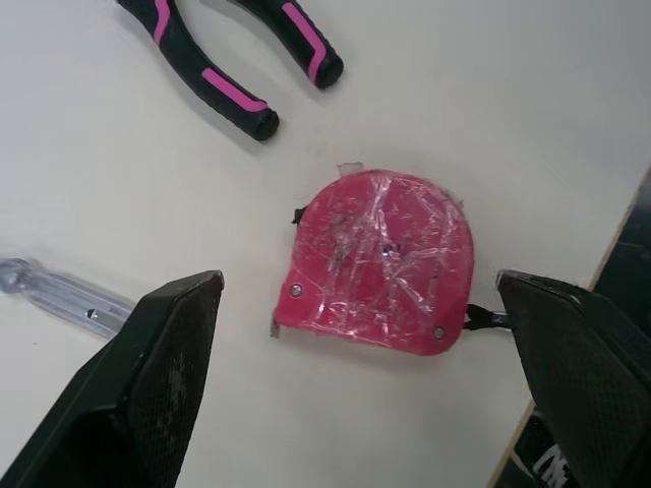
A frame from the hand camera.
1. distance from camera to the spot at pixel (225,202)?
15.6 cm
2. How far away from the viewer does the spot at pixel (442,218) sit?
12.7 cm
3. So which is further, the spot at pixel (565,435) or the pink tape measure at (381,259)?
The pink tape measure at (381,259)
